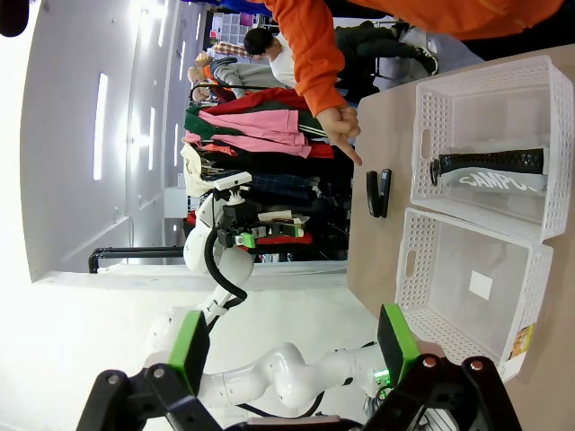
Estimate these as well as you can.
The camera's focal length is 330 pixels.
The estimated depth of the spot at pixel (x=382, y=52) from the camera is 1.77 m.
The estimated depth of the spot at pixel (x=282, y=352) from the camera is 0.93 m.
The estimated depth of the spot at pixel (x=115, y=260) from the camera is 2.45 m.
The estimated depth of the spot at pixel (x=129, y=132) from the camera is 3.74 m.
The estimated depth of the spot at pixel (x=406, y=48) from the camera is 1.71 m.
The estimated depth of the spot at pixel (x=33, y=320) from the camera is 1.62 m.
The range from the camera to the spot at pixel (x=122, y=90) is 3.38 m.
The actual distance between the spot at pixel (x=33, y=320) and the spot at pixel (x=115, y=260) is close to 0.93 m.
